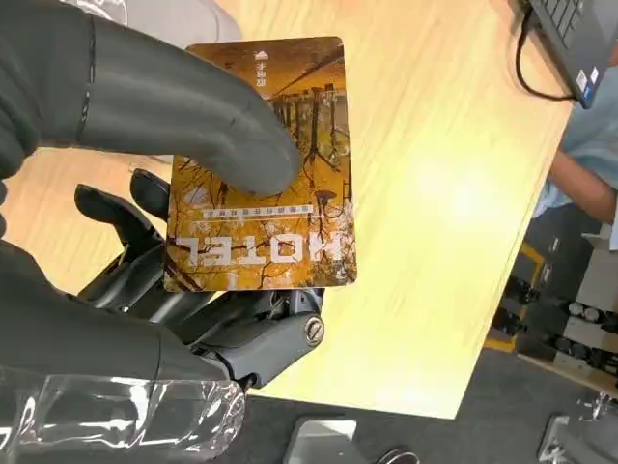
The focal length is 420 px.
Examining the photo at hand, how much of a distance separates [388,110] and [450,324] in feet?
0.848

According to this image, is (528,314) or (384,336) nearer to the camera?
(384,336)

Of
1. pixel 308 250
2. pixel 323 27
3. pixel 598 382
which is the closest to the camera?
pixel 308 250

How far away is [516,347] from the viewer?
94.11 inches

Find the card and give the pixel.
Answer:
(267, 229)

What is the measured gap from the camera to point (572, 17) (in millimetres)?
469

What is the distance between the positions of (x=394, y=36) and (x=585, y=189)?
603mm

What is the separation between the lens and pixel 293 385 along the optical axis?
34.3 cm

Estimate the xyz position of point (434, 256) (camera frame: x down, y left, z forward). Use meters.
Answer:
(0.025, -0.126, 0.429)

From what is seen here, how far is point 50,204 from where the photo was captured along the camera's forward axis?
0.693ft

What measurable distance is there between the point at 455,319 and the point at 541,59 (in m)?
0.308

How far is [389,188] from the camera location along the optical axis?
367mm

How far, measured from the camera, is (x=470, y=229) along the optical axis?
1.507 ft

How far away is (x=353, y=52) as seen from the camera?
312mm

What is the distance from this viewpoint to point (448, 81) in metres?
0.387

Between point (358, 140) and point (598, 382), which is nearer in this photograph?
point (358, 140)

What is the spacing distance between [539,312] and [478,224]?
193.4 centimetres

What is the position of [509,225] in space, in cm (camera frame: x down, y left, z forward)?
(-0.7, -23.9, 50.7)
